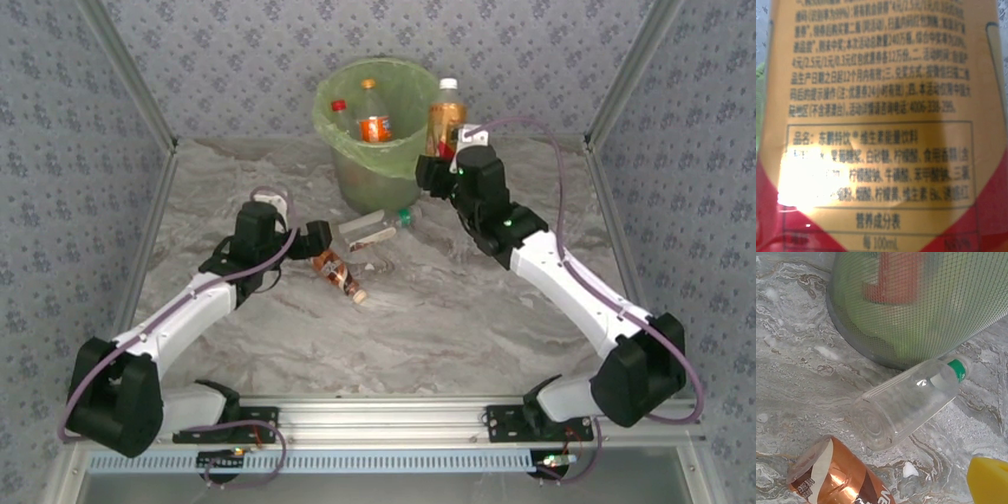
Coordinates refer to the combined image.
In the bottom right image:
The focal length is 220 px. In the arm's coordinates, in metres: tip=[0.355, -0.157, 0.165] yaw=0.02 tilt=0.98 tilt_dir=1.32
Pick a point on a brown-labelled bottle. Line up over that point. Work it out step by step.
Brown-labelled bottle: pixel (843, 485)
Going straight down, the gripper lands at: (814, 484)
Gap right in the image ≈ 0.021 m
Gap up in the image ≈ 0.000 m
Image right, in the arm's axes = (cos(yaw), sin(yaw)) = (cos(0.02), sin(0.02)) = (1.000, 0.020)
Image up, in the arm's axes = (-sin(yaw), cos(yaw)) = (-0.020, 1.000)
Move = gap right · image right + gap up · image up = 0.021 · (1.000, 0.020) + 0.000 · (-0.020, 1.000) = (0.021, 0.000) m
New position = tip + move = (0.355, -0.157) + (0.021, 0.000) = (0.376, -0.157) m
Length of the move = √(0.021² + 0.000²) = 0.021 m
Lined up already (within 0.02 m)? 0.021 ≥ 0.02, so no
